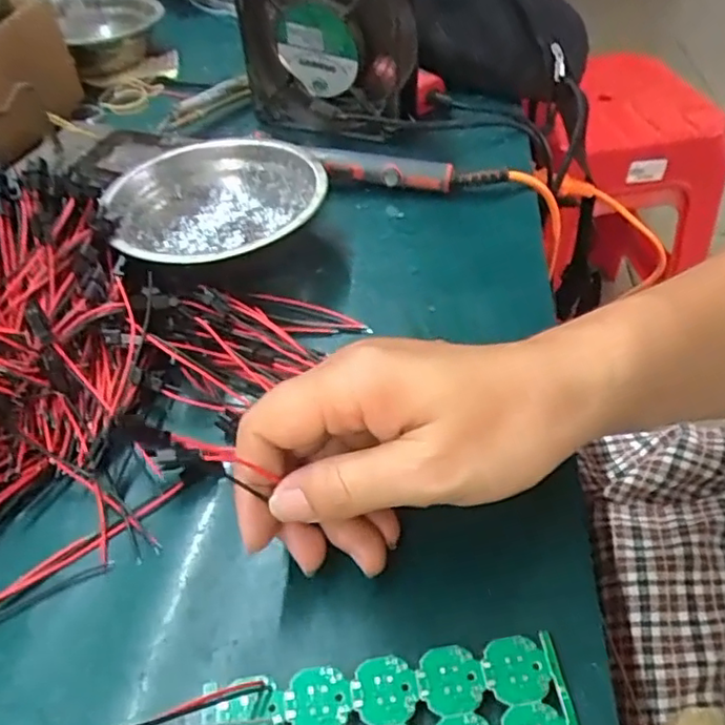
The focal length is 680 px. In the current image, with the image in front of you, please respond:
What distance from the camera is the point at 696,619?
30.8cm

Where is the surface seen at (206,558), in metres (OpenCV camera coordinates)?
(-0.062, 0.077, 0.267)

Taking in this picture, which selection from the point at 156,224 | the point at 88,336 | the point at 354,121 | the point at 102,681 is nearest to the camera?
the point at 102,681

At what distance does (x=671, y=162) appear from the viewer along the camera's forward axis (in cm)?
93.4

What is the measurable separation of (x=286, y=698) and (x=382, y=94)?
430 mm

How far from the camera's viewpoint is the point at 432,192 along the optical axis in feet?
1.43

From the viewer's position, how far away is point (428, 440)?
0.713 feet

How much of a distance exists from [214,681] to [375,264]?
23.7cm

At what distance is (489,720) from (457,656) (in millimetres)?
22

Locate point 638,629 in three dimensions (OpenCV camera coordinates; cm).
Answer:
(12.6, 12.2, 30.9)

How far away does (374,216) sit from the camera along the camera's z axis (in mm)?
426

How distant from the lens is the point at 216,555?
267mm

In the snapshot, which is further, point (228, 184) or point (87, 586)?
point (228, 184)

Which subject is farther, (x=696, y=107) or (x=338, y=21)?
(x=696, y=107)

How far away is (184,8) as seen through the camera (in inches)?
26.90

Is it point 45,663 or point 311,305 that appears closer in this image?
point 45,663

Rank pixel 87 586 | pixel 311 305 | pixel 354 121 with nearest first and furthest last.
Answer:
pixel 87 586 → pixel 311 305 → pixel 354 121

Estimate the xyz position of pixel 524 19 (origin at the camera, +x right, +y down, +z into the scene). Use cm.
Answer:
(11.7, -24.7, 48.6)

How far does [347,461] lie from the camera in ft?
0.74

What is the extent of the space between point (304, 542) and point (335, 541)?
0.01 metres

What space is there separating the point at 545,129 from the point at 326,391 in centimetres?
37.1

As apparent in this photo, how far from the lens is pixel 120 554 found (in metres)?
0.27

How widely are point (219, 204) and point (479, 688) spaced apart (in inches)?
12.47
